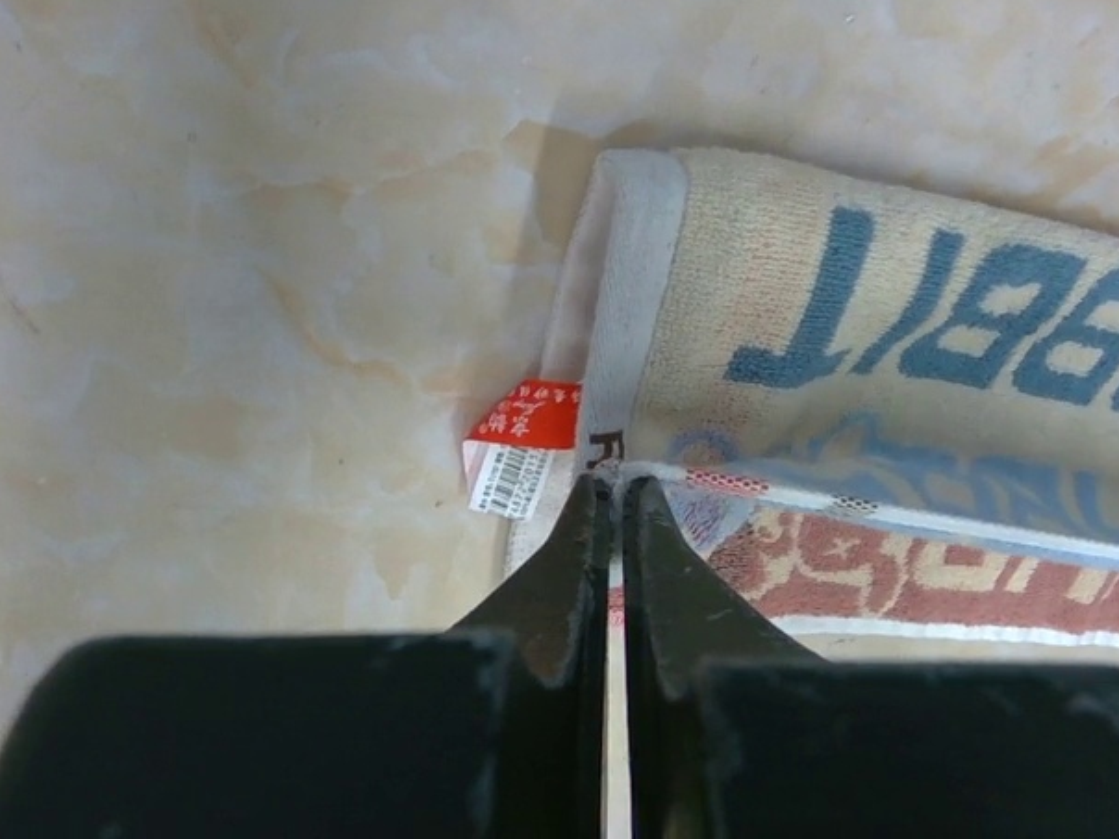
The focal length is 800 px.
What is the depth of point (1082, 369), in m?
0.23
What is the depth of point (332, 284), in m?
0.16
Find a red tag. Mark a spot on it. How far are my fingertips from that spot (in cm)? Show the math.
Where the fingertips would meet: at (618, 498), depth: about 14.9 cm
Red tag: at (532, 421), depth: about 18.4 cm
Ahead = object depth - fingertip depth = 18.4 - 14.9 = 3.5 cm
Right of the fingertips: about -2.0 cm
Down from the fingertips: about -1.3 cm
Straight-line distance = sqrt(ahead^2 + right^2 + down^2) = sqrt(3.5^2 + (-2.0)^2 + (-1.3)^2) = 4.2 cm
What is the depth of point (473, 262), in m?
0.17
